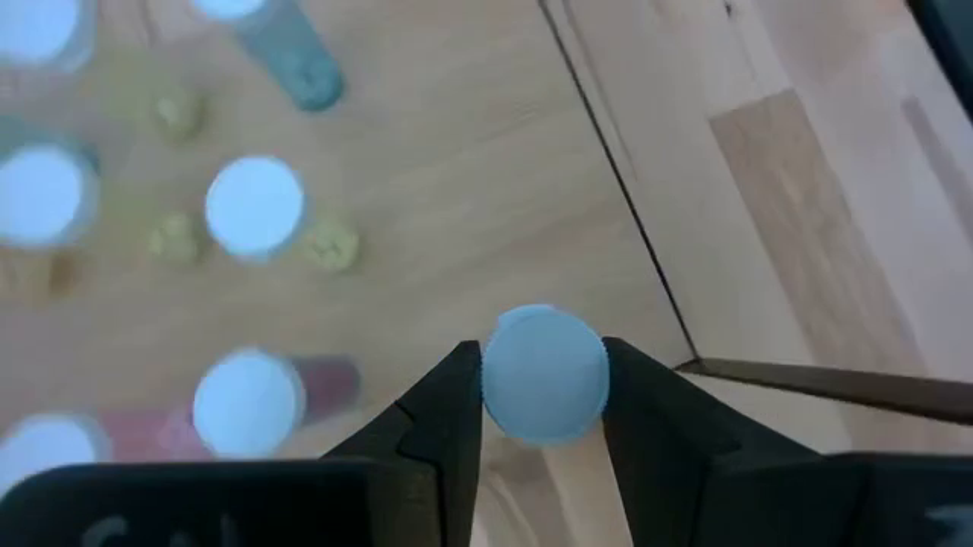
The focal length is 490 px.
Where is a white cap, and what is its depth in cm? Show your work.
Position in the image: (251, 397)
Edges: (207, 445), (290, 363)
Apparent size = sqrt((290 - 207)**2 + (445 - 363)**2) = 117 px
Actual size ~ 2.8 cm
Distance = focal length * actual size / apparent size = 490 * 2.8 / 117 = 11.7 cm
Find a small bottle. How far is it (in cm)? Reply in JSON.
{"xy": [275, 32], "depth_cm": 14.9}
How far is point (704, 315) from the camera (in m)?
0.227
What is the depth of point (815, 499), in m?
0.042
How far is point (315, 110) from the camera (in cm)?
19.5
